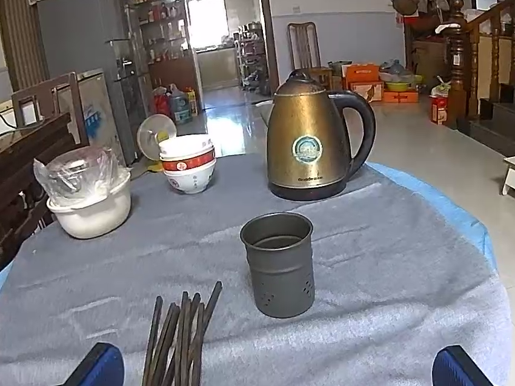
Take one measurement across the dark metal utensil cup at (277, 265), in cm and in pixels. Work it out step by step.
Physical size: about 7.2 cm
Edges: (249, 266), (313, 264)
Apparent size = sqrt((313 - 249)^2 + (266 - 264)^2) = 64 px
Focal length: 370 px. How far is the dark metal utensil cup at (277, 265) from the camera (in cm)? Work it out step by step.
Depth = focal length * physical size / apparent size = 370 * 7.2 / 64 = 41.6 cm
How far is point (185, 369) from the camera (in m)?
0.377
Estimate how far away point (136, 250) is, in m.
0.607
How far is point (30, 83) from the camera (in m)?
2.224
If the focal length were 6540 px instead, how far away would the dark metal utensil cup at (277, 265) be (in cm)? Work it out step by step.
Depth = focal length * physical size / apparent size = 6540 * 7.2 / 64 = 735.8 cm
